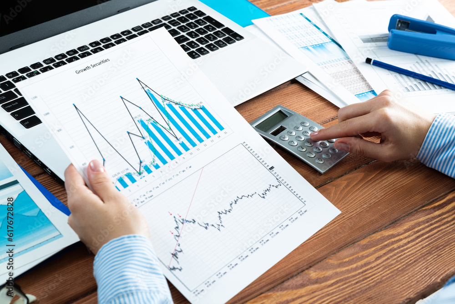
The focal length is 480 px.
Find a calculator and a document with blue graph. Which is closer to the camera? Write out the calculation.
Calculator: pixel (298, 137), depth ≈ 60.6 cm
Document with blue graph: pixel (317, 53), depth ≈ 75.6 cm
Depths: 60.6 < 75.6
Closer: calculator
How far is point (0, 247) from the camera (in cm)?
48.6
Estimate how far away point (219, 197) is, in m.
0.53
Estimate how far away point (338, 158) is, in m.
0.59
